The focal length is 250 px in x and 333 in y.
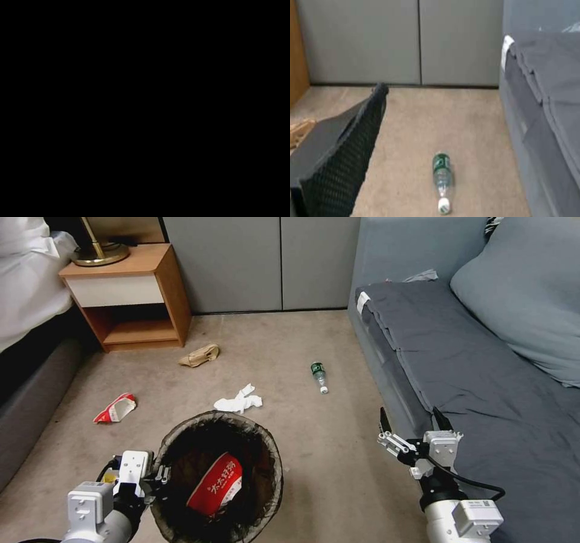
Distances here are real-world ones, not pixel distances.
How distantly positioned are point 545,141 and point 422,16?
90.1 cm

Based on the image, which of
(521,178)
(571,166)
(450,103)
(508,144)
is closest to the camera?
(571,166)

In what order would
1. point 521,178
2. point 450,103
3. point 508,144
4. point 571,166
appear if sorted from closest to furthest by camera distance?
point 571,166, point 521,178, point 508,144, point 450,103

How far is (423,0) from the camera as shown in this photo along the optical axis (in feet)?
3.921

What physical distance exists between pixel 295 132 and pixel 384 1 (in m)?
0.551

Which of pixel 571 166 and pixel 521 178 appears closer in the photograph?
pixel 571 166

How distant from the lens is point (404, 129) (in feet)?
3.410

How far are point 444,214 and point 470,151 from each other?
9.85 inches

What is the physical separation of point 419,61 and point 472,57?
267 mm

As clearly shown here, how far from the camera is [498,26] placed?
1.185 metres

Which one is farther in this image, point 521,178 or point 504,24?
point 504,24

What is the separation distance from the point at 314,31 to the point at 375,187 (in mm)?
766

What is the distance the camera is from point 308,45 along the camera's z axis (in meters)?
1.319

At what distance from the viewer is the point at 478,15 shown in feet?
3.873

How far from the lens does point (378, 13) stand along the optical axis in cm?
123.6

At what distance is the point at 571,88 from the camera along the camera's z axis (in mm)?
513

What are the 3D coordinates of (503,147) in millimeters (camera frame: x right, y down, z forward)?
(249, 108, 912)

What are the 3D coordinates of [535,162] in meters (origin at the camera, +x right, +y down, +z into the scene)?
(0.200, 0.082, 0.487)

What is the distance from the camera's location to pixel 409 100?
122.5 cm

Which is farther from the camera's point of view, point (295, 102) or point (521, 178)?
point (295, 102)

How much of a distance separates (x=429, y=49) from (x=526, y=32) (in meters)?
0.520

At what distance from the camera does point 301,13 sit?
1.270m

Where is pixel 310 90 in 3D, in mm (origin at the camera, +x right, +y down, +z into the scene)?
(-597, -64, 1354)
